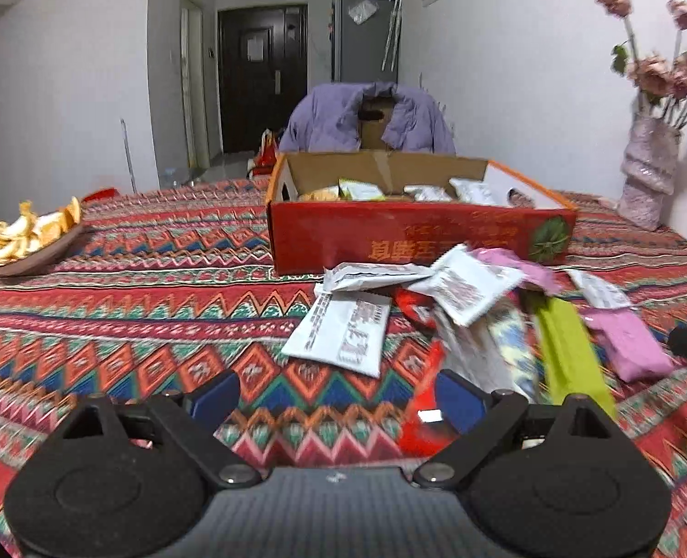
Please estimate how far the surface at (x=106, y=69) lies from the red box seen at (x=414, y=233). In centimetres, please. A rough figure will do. Approx. 283 centimetres
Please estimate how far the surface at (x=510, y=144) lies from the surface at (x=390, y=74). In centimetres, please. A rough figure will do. Approx. 182 centimetres
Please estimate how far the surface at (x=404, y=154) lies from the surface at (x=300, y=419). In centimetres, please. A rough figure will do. Approx. 41 centimetres
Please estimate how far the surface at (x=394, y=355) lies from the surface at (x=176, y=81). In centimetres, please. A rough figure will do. Approx. 334 centimetres
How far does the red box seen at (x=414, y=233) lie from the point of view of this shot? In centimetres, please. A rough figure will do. Approx. 30 centimetres
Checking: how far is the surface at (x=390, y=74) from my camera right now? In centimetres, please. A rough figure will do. Approx. 254 centimetres
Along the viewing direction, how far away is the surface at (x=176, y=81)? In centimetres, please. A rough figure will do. Approx. 250 centimetres
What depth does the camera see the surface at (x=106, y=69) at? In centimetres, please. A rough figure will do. Approx. 176 centimetres
